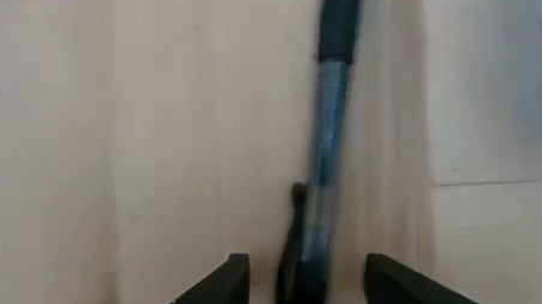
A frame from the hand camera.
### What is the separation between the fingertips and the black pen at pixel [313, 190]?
Around 2.3 centimetres

